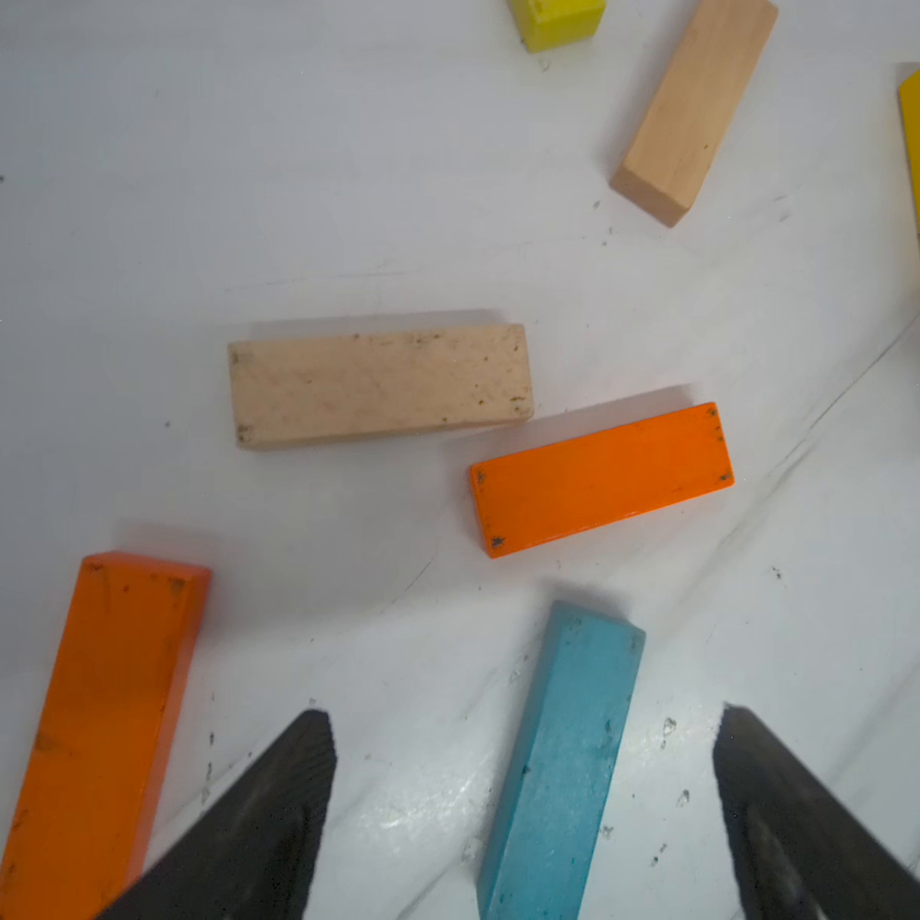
How far left or right should I steer the arm to line up with the teal block at (558,764)? Answer in cm. No need to be exact. Digits only. Count right as positive.
1
Estimate depth: the teal block at (558,764). Answer in cm. No need to be exact. Digits only.
16
